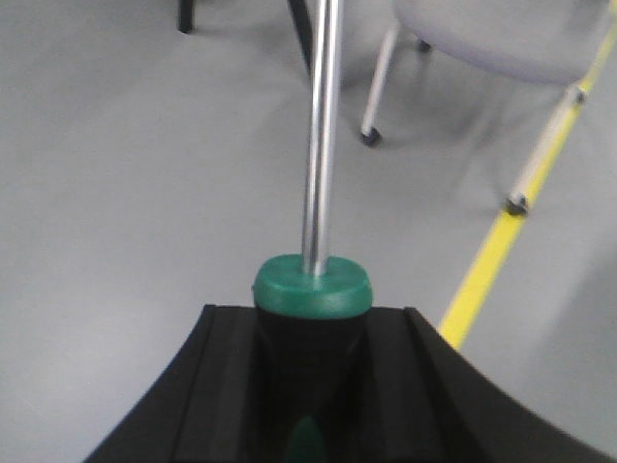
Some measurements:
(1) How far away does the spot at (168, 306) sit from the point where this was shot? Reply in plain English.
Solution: The distance between the camera and the spot at (168, 306) comes out to 125 cm.
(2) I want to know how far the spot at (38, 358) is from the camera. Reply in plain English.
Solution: The camera depth at the spot at (38, 358) is 118 cm.
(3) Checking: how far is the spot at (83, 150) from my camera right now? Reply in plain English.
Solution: Relative to the camera, the spot at (83, 150) sits at a depth of 149 cm.
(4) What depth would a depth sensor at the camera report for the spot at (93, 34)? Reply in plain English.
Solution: The camera depth at the spot at (93, 34) is 177 cm.
